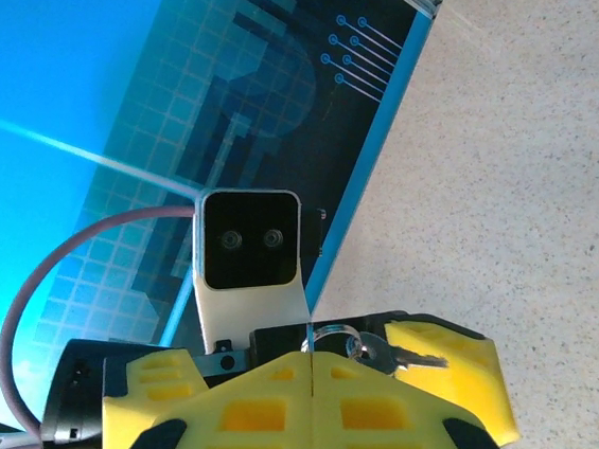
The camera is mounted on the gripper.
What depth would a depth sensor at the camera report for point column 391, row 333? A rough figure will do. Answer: ~16 centimeters.
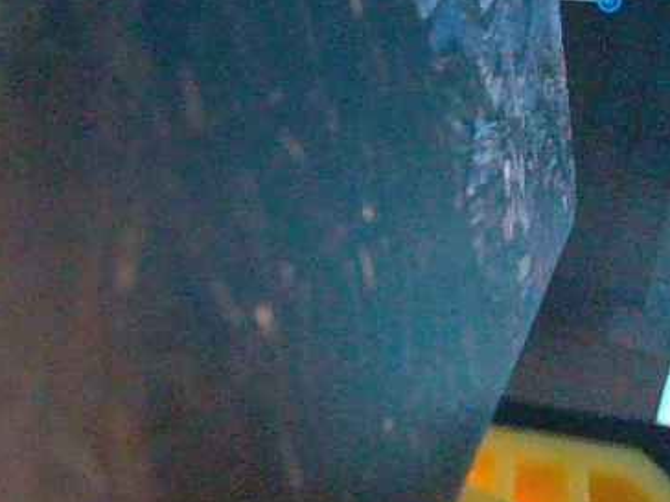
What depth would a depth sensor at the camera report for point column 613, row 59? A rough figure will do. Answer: ~61 centimeters.
